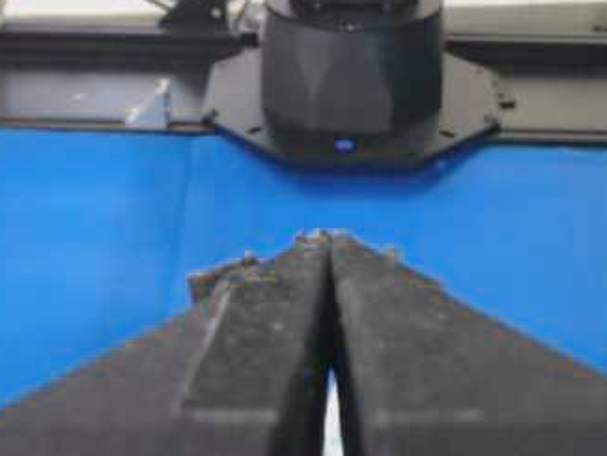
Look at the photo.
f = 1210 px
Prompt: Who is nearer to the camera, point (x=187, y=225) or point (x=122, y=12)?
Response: Point (x=187, y=225).

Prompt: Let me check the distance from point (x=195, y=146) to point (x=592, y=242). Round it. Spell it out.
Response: Twenty-six centimetres.

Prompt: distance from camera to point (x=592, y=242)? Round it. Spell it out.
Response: Sixty-seven centimetres.

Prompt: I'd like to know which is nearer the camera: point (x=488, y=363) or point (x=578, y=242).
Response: Point (x=488, y=363).

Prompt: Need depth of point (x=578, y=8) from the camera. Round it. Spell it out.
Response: One hundred ten centimetres.

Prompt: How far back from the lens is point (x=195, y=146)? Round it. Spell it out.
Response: Seventy-eight centimetres.

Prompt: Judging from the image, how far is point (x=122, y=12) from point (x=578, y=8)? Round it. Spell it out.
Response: Forty-one centimetres.

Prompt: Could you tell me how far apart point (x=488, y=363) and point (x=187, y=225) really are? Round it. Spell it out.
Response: Fifty-nine centimetres.

